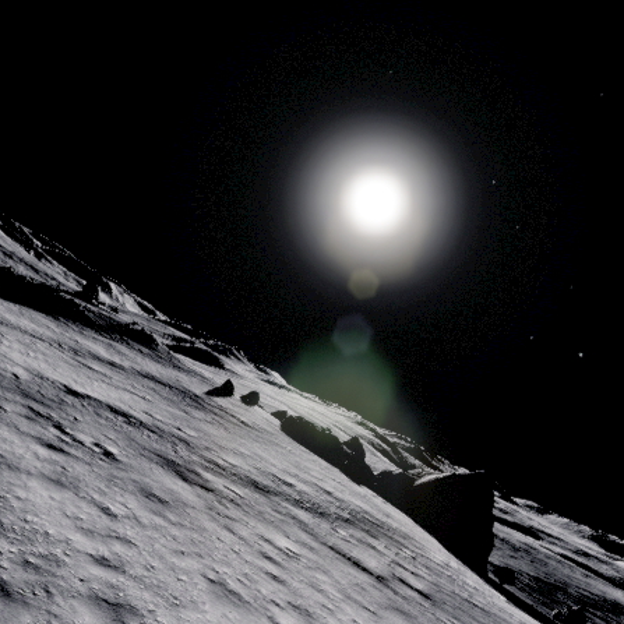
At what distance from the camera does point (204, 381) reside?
4459 cm

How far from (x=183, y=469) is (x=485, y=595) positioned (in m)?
13.5

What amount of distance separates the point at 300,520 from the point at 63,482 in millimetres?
8570

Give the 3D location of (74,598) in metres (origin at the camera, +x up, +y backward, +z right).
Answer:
(-4.09, -6.83, -3.32)

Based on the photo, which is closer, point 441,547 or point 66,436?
point 66,436

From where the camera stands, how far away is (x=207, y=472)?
16.7 m

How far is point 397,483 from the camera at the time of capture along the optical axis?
130 ft

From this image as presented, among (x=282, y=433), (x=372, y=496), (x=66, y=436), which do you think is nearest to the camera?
(x=66, y=436)

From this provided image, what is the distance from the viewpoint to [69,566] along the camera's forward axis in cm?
752

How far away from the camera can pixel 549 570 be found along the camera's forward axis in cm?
6289

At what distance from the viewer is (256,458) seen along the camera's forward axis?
76.1 ft

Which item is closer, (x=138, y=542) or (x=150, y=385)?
(x=138, y=542)

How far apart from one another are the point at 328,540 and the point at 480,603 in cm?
678

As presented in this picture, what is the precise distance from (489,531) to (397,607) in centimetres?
2611

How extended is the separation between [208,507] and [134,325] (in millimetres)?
45157

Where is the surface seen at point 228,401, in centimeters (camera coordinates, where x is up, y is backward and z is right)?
(-777, -3960, -692)

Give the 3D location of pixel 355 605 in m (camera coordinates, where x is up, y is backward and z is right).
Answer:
(-7.29, -11.11, 1.14)

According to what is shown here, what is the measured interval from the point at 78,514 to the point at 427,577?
13052 millimetres

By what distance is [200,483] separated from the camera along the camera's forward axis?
14991 mm

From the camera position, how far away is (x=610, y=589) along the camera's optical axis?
67.6m

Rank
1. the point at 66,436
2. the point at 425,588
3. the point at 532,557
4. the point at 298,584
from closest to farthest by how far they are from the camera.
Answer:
1. the point at 298,584
2. the point at 66,436
3. the point at 425,588
4. the point at 532,557

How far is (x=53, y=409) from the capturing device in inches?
607

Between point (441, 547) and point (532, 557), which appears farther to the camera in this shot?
point (532, 557)
